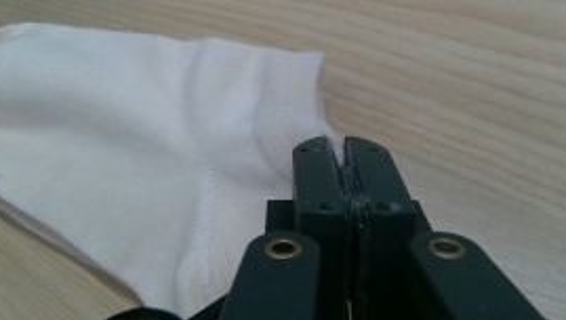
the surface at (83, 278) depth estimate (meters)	0.158
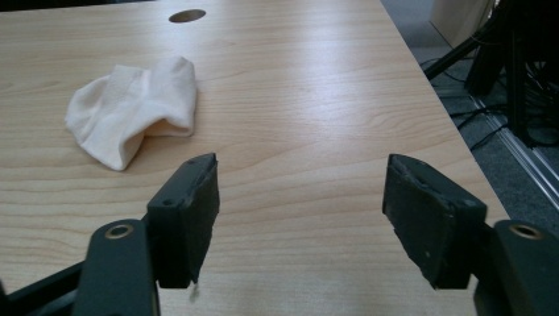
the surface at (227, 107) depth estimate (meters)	0.219
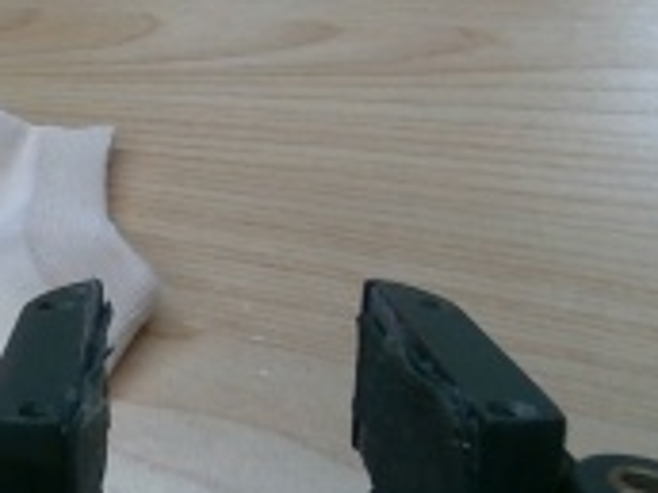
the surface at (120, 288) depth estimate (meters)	0.171
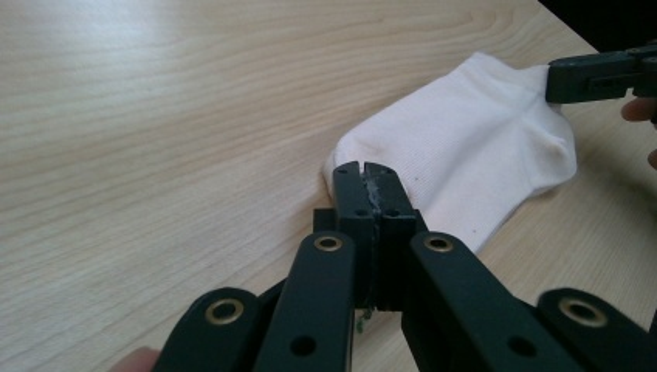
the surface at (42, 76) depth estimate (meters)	0.132
